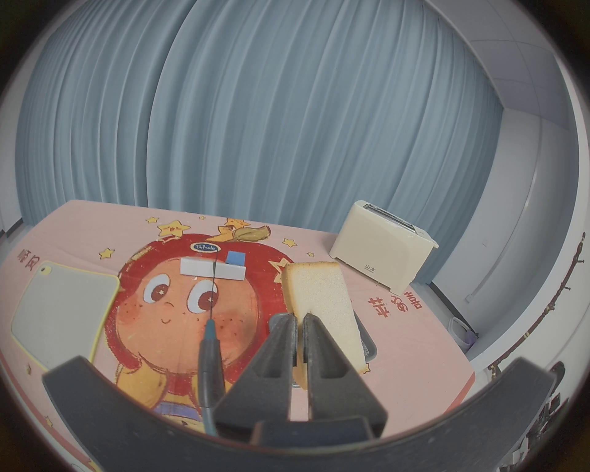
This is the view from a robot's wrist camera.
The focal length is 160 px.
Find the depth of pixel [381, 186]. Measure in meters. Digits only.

1.031

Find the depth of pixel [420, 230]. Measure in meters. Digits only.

0.368

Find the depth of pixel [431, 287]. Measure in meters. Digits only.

1.853

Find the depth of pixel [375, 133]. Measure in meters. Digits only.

0.838

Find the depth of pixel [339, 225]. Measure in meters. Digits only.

1.134

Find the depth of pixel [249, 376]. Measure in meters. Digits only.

0.044

